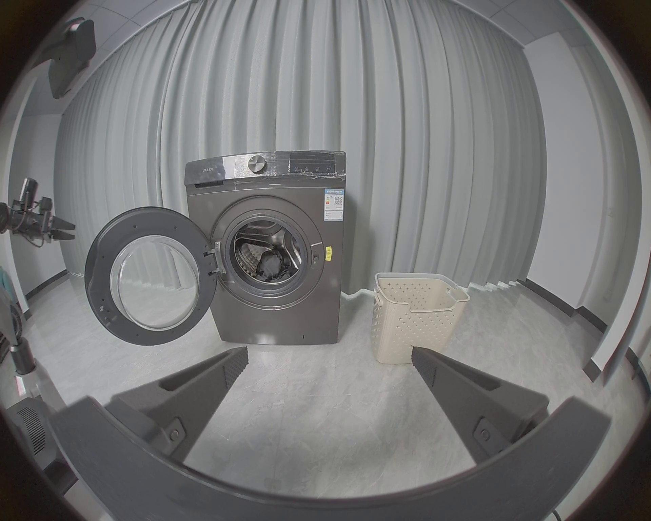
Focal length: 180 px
Q1. Of the spot at [387, 211] and the laundry basket near [417, 315], which is a longer way from the camera?
A1. the spot at [387, 211]

Q2. Of the spot at [218, 171] and the spot at [436, 183], which is a longer way from the camera?
A2. the spot at [436, 183]

Q3. Of the spot at [466, 288] and the spot at [188, 237], which is a longer way from the camera?
A3. the spot at [466, 288]

Q4. Is the spot at [377, 410] in excess of 110 cm from the lens? Yes or no?
A4. no

Q5. I'd like the distance from the camera to the spot at [310, 222]. Measure in cm. No need to be exact.
A5. approx. 61 cm

Q6. How far is it from the spot at [188, 237] over to the laundry basket near [417, 315] in cm? No need to be exact.
A6. approx. 86 cm

